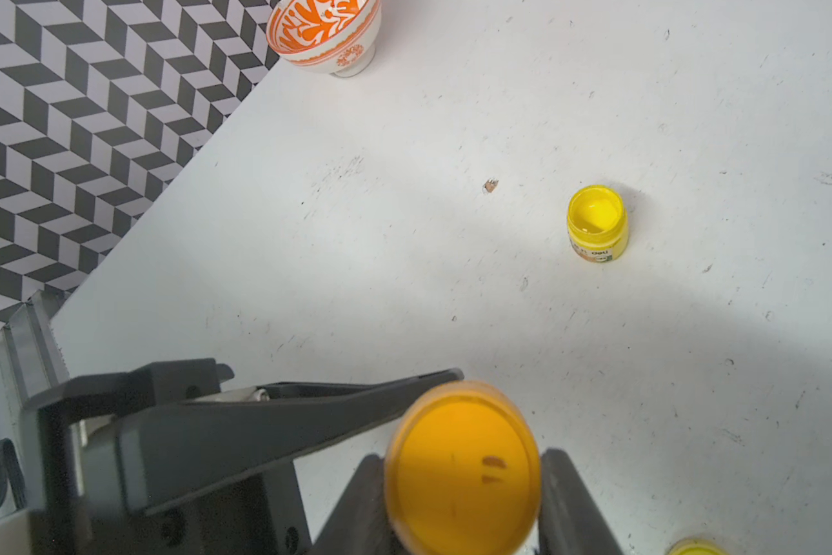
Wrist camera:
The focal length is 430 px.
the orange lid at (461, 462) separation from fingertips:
0.8 centimetres
